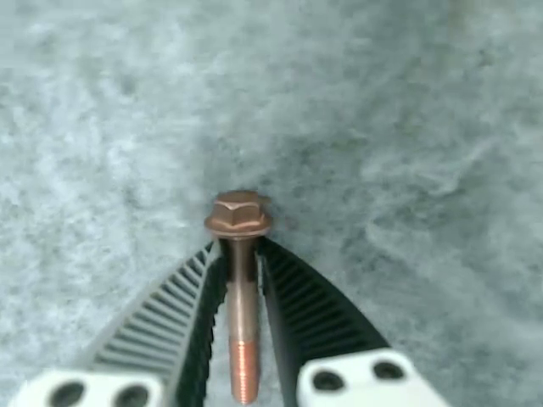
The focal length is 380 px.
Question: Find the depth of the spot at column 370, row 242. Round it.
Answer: 12 centimeters.

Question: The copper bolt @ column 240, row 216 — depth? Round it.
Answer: 11 centimeters.

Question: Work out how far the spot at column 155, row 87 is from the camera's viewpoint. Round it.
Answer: 11 centimeters.

